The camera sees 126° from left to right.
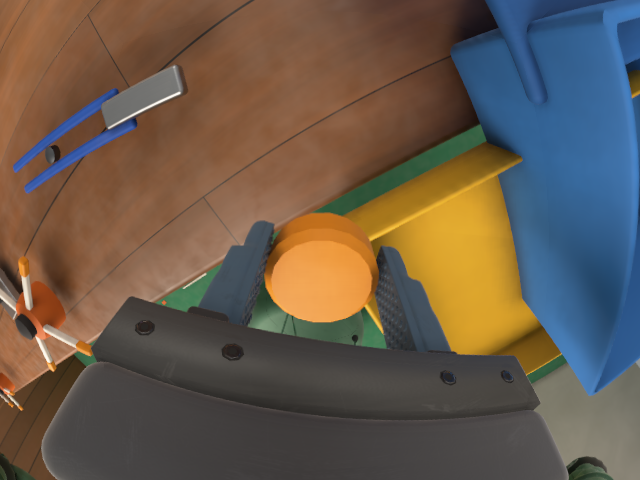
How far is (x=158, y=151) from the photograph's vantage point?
270 mm

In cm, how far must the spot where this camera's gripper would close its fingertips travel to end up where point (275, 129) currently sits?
16.3

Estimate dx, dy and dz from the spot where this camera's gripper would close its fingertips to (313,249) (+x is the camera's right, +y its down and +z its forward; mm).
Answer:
(-5, -1, -25)

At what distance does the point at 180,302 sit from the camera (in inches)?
54.18

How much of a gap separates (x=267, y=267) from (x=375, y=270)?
0.167 feet

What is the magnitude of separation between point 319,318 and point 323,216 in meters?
0.052

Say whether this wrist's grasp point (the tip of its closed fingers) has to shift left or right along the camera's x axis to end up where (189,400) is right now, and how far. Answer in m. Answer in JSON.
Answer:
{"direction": "left", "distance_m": 0.026}

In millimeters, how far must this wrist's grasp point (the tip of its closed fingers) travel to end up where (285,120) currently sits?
163

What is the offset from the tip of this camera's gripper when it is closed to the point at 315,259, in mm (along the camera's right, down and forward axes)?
(-4, 3, -23)

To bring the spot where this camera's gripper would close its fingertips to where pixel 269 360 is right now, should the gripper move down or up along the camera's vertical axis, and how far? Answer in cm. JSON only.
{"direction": "down", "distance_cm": 2.0}

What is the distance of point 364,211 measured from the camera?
0.268 m

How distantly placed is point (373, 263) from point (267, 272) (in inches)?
1.97

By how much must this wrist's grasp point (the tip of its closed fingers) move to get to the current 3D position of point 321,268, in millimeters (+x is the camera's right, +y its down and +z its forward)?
(-2, 7, -21)

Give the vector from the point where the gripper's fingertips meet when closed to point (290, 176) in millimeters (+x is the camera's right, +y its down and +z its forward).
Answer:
(-32, -69, 132)

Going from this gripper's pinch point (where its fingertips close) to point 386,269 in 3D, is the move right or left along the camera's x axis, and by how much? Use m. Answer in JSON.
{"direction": "right", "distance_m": 0.029}

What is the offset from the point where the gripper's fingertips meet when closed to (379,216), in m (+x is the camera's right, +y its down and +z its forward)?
(0.048, -0.025, 0.091)

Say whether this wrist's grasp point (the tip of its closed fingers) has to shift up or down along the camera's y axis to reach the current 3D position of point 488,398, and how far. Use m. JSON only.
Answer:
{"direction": "down", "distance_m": 0.033}

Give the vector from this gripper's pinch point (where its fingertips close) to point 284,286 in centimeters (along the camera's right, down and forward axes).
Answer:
(-1.9, 1.7, -1.6)

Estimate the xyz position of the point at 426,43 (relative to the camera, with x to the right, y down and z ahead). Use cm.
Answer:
(10.1, -18.6, 21.9)

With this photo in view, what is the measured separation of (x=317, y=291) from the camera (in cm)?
13.8
